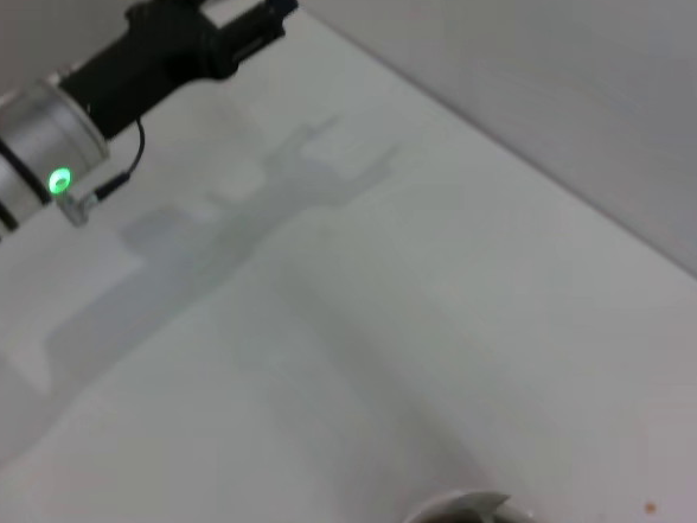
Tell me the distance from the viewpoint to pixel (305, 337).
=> It's roughly 19.2 in from the lens.
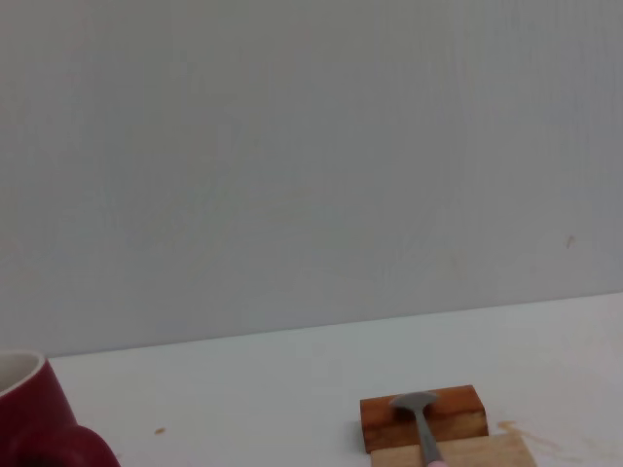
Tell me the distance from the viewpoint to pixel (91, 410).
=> It's roughly 16.0 in from the lens.
